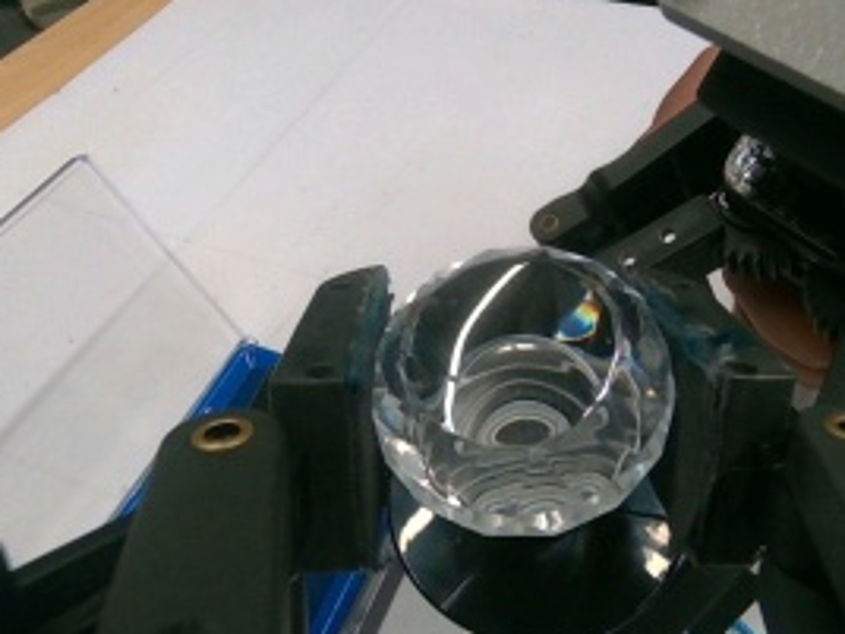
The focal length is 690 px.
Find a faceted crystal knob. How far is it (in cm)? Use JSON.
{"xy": [521, 392], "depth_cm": 9.8}
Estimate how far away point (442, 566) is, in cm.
10.2
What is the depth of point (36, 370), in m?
0.203
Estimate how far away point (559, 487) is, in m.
0.090
